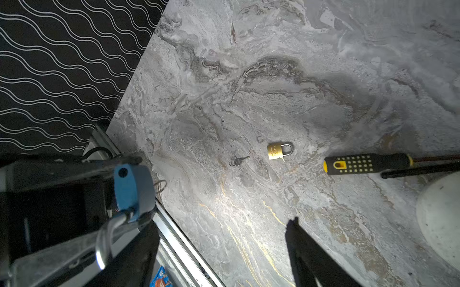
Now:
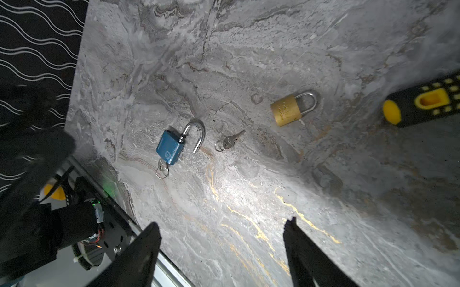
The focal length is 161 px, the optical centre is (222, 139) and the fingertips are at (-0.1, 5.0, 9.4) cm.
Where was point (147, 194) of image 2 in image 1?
[174, 184]
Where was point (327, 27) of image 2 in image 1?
[305, 110]
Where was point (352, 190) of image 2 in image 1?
[303, 204]
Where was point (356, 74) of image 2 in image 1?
[315, 141]
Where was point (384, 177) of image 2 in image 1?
[320, 199]
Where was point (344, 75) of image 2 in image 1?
[309, 140]
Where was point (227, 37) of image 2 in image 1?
[248, 96]
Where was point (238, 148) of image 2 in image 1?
[243, 166]
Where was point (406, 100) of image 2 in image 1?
[330, 162]
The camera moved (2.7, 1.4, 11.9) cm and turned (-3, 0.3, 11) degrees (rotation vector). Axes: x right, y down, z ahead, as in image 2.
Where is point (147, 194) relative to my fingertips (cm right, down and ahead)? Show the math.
Same point in image 1: (174, 184)
Lens distortion: small
Corrected for the turn = (174, 184) rotated by (3, -0.3, -11) degrees = (182, 183)
Parallax in x = 182 - 147 = 35 px
Pixels from centre = 182 - 222 = -40 px
Depth = (focal length * move right - pixels from centre * move ahead) / parallax = (161 * 2.7 - (-40) * 11.9) / 35 = (434.7 - (-476)) / 35 = 910.7 / 35 = 26.0 cm
Right of the camera ≈ -12.0 cm
Down from the camera ≈ 8.3 cm
Offset = (right, down, depth) - fingertips = (-12.0, 8.3, 26.0) - (-0.1, 5.0, 9.4) = (-11.9, 3.3, 16.6) cm
Between the fingers? no
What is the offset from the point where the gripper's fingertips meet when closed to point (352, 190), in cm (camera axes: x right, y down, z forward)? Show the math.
Same point in image 1: (303, 204)
Lens distortion: small
Corrected for the turn = (303, 204) rotated by (3, -0.3, -11) degrees = (310, 178)
Parallax in x = 310 - 352 = -42 px
Pixels from centre = 310 - 222 = 88 px
Depth = (focal length * move right - pixels from centre * move ahead) / parallax = (161 * 2.7 - 88 * 11.9) / (-42) = (434.7 - 1047.2) / (-42) = -612.5 / (-42) = 14.6 cm
Right of the camera ≈ 11.9 cm
Down from the camera ≈ 4.3 cm
Offset = (right, down, depth) - fingertips = (11.9, 4.3, 14.6) - (-0.1, 5.0, 9.4) = (12.0, -0.7, 5.2) cm
Between the fingers? no
